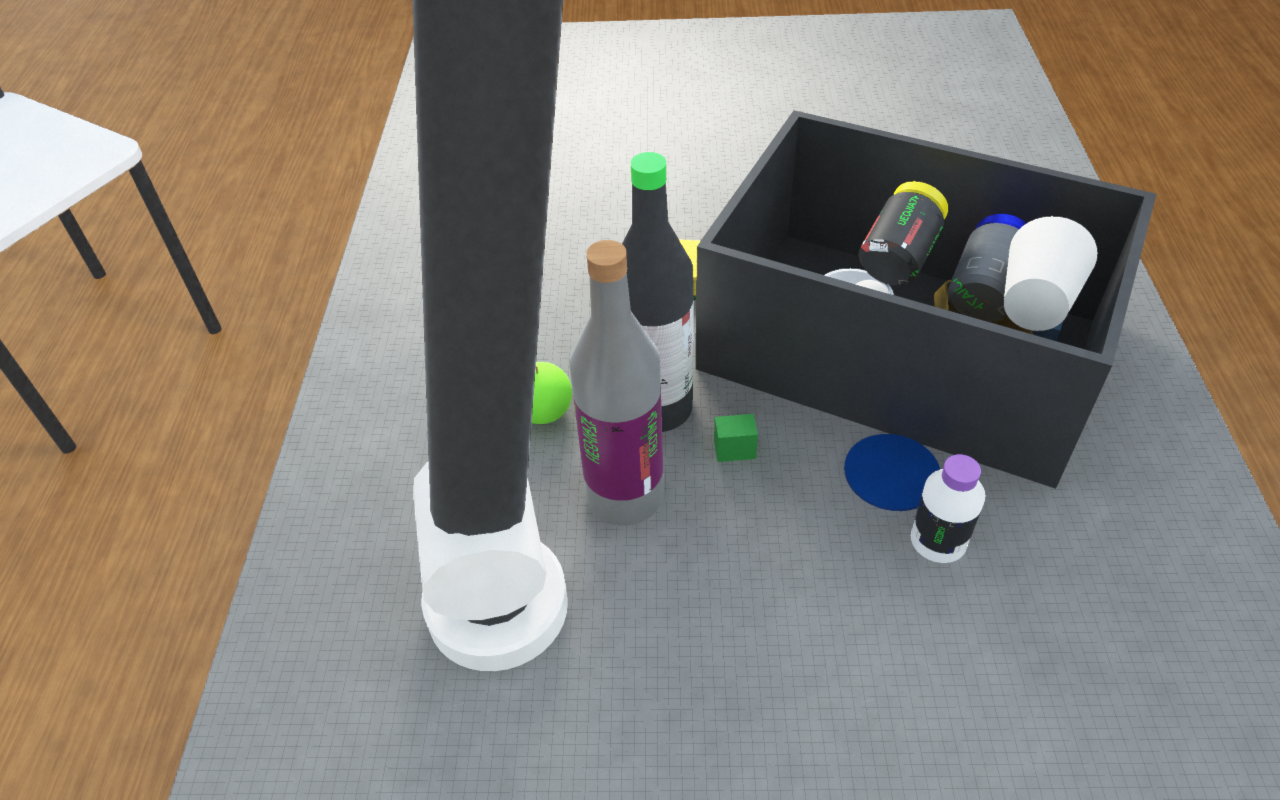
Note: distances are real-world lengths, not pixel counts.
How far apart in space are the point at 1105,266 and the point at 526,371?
70.6cm

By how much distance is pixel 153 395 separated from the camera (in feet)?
6.65

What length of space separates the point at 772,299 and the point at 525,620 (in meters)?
0.38

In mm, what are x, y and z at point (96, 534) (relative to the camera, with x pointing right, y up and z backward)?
(-986, -244, -1797)

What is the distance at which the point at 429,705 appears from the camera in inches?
32.51

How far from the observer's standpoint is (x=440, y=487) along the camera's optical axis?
0.71 metres

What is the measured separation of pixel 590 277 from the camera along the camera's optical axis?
754 mm

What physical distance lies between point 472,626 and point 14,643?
123.7cm

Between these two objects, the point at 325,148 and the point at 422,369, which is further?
the point at 325,148

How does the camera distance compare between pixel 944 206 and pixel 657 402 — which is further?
pixel 944 206

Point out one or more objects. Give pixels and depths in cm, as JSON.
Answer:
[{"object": "cup", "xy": [1047, 271], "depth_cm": 87.8}]

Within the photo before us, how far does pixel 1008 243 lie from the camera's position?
3.253 ft

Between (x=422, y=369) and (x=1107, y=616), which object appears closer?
(x=1107, y=616)

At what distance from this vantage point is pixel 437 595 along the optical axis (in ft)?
2.48

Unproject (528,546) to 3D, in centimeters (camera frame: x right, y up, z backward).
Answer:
(-8.5, -11.2, -75.4)

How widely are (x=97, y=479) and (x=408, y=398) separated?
114.6 centimetres

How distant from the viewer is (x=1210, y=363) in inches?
78.09

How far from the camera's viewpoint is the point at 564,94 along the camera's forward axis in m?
1.46
